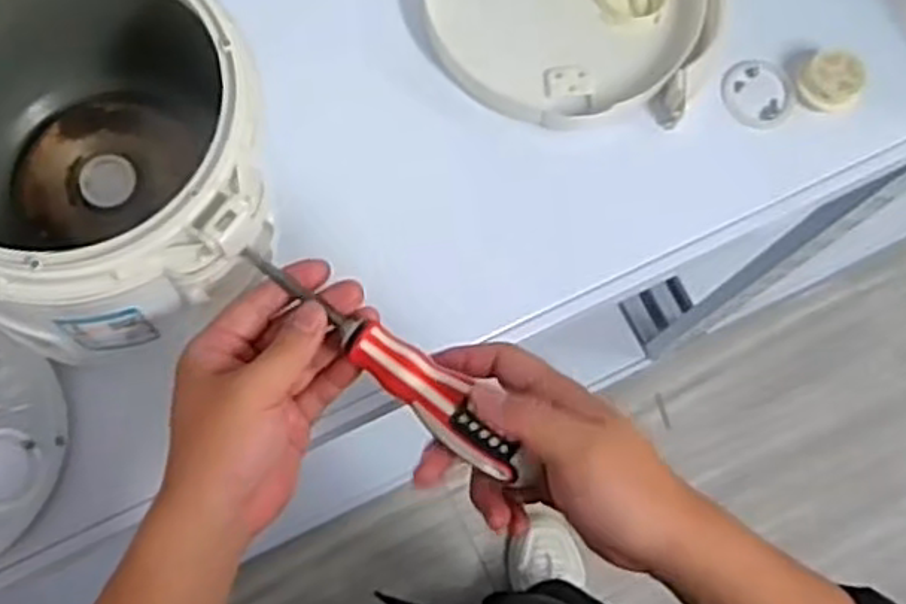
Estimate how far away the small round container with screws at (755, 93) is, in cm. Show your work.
Edges: (721, 93), (790, 93)
Physical size: about 5.2 cm
Size in pixels = 790 - 721 = 69 px
Focal length: about 940 px
Distance = focal length * physical size / size in pixels = 940 * 5.2 / 69 = 70.8 cm
